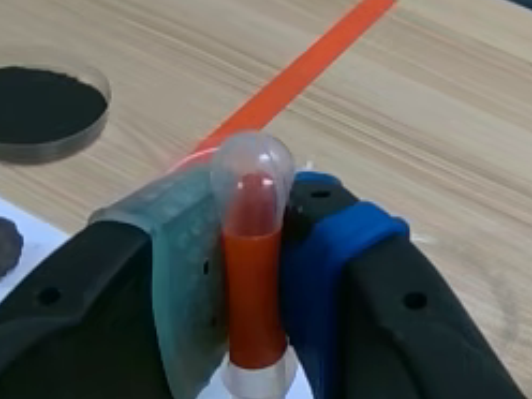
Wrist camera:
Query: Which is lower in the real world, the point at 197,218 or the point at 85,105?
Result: The point at 85,105 is lower.
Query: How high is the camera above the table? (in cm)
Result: It's 31.0cm up.
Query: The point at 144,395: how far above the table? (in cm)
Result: It's 22.5cm up.
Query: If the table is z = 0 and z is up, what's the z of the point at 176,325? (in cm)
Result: It's 22.7cm up.
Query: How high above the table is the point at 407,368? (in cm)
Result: It's 24.9cm up.
